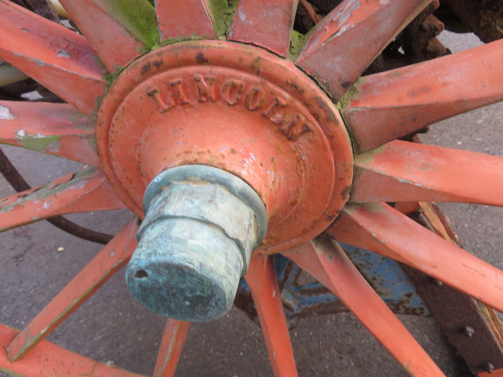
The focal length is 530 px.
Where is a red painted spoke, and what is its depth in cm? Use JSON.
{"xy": [76, 290], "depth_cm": 57.0}
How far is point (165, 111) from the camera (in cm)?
44.6
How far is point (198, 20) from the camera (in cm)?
41.4
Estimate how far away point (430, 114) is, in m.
0.41
